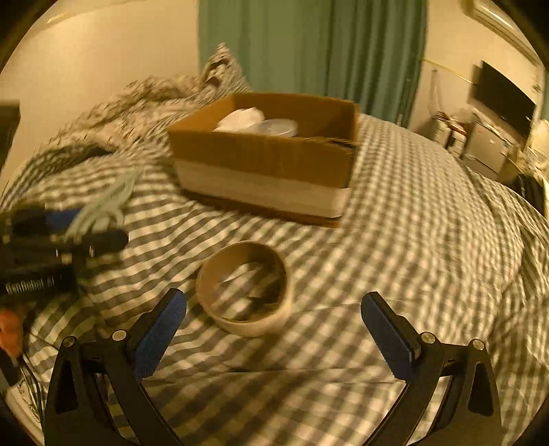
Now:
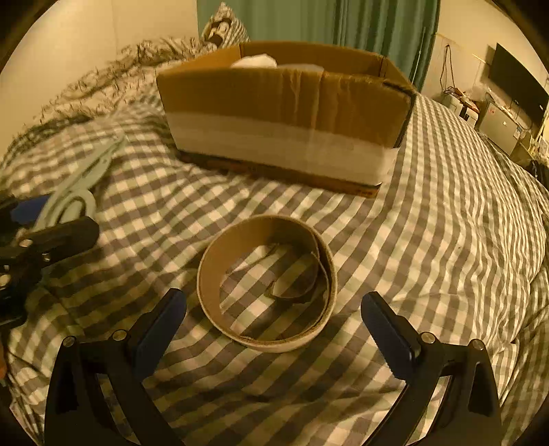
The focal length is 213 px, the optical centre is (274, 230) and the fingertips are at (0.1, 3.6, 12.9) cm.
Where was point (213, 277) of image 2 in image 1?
[209, 284]
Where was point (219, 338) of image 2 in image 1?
[211, 327]
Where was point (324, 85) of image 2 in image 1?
[289, 146]
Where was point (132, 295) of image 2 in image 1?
[146, 297]
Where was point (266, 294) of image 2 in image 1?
[246, 297]
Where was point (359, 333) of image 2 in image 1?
[313, 325]
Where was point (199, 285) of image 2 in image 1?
[199, 290]
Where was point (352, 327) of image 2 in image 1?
[306, 320]
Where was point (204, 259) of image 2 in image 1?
[203, 270]
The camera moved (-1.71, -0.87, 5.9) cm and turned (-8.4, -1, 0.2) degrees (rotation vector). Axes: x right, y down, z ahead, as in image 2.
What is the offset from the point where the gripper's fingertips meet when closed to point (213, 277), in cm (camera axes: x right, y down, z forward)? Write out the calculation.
Same point in image 1: (209, 284)
Lens distortion: small
With the camera's turn undone = (209, 284) rotated by (8.4, 1, -0.2) degrees = (215, 252)
Parallax in y = 252 - 277 = -25 px
Pixels from centre = 252 - 230 = 22 px
Depth = (focal length * move down - pixels from centre * move ahead) / parallax = (213 * (-0.87) - 22 * 5.9) / (-25) = (-185.31 - 129.8) / (-25) = -315.11 / (-25) = 12.6 cm
Right of the camera ~ -3.7 cm
Down from the camera ~ 2.9 cm
From the fingertips = (right, down, depth) - fingertips = (-3.7, 2.9, 12.6) - (0.1, 3.6, 12.9) = (-3.8, -0.7, -0.3) cm
Would closing now pinch that exact spot? maybe
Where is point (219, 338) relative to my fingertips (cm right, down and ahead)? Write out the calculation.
Same point in image 1: (211, 327)
Lens distortion: significant, but it mostly cancels in the depth
With the camera's turn undone = (211, 327) rotated by (8.4, 1, -0.2) degrees = (218, 291)
Parallax in y = 291 - 338 = -47 px
Pixels from centre = 291 - 230 = 61 px
Depth = (focal length * move down - pixels from centre * move ahead) / parallax = (213 * (-0.87) - 61 * 5.9) / (-47) = (-185.31 - 359.9) / (-47) = -545.21 / (-47) = 11.6 cm
Right of the camera ~ -3.4 cm
Down from the camera ~ 6.7 cm
From the fingertips = (right, down, depth) - fingertips = (-3.4, 6.7, 11.6) - (0.1, 3.6, 12.9) = (-3.5, 3.1, -1.3) cm
Would closing now pinch that exact spot? no
